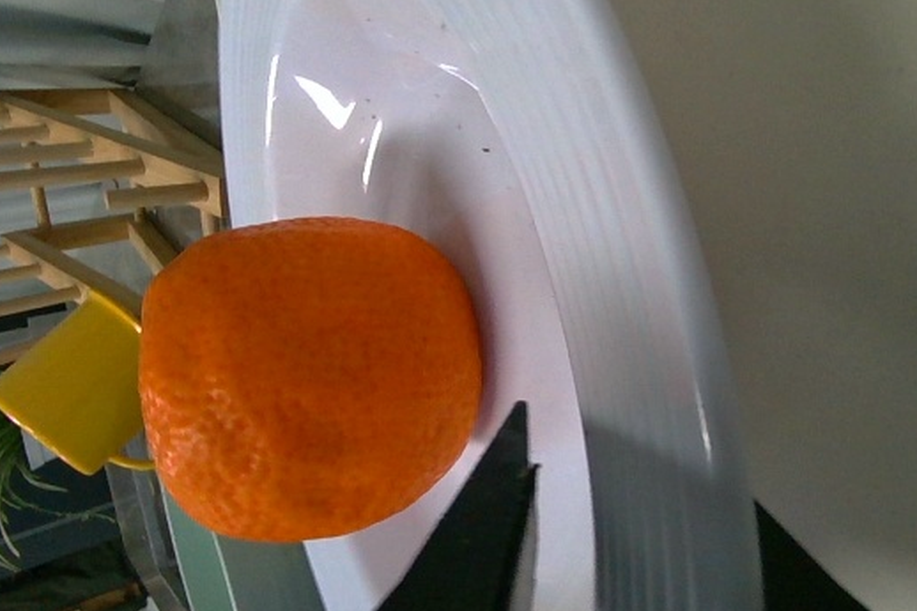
Question: Does the orange have a width larger than 1 in? (yes/no)
Answer: Yes

Question: the depth at the orange? (Unit: inches)
Answer: 5.0 in

